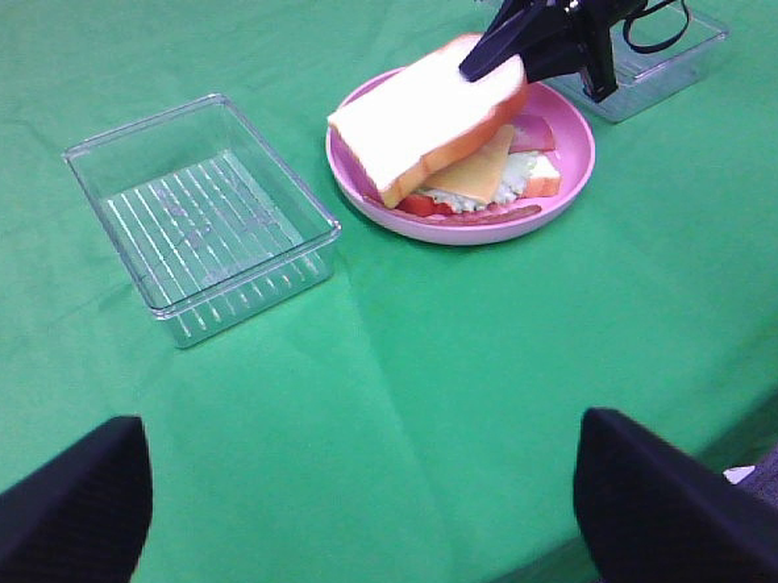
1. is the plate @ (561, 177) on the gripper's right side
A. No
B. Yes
B
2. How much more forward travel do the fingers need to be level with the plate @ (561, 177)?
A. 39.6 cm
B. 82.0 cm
A
